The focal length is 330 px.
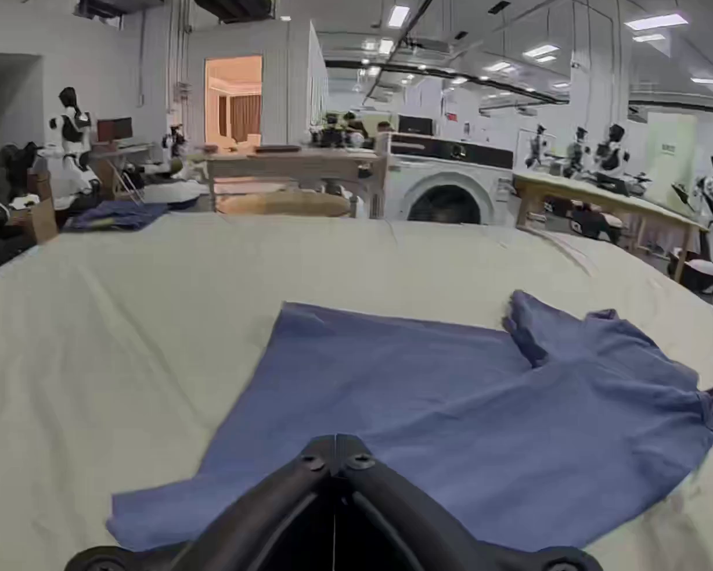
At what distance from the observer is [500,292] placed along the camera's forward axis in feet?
1.874

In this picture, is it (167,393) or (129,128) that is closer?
(167,393)

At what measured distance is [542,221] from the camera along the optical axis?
4.130 meters

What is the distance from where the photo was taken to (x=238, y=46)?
190.63 inches

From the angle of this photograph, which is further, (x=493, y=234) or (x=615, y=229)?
(x=615, y=229)

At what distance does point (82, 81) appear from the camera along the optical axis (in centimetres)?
311.7

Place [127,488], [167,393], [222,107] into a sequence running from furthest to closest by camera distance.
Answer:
[222,107] > [167,393] > [127,488]

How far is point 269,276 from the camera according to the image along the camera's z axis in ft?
1.824

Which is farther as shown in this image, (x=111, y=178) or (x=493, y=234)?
(x=111, y=178)

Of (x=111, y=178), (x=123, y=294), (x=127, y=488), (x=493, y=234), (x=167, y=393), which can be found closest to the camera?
(x=127, y=488)

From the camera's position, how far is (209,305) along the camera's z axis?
448 millimetres

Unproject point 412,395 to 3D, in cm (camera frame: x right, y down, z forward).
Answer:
(5.7, 11.0, 31.8)

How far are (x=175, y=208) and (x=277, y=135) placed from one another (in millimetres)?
3087

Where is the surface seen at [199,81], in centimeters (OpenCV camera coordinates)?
(-289.5, -392.7, 503.5)

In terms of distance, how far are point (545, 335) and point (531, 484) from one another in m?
0.234

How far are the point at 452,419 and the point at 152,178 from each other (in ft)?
13.351

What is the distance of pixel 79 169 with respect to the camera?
2.484 meters

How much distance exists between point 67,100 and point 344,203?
3175mm

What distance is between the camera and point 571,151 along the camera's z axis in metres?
4.463

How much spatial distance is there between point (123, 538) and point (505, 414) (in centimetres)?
35.0

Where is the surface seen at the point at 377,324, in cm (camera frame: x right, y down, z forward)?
(2.7, 5.1, 42.2)

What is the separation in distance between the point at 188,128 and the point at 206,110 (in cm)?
51.5

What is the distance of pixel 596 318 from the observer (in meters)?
0.457
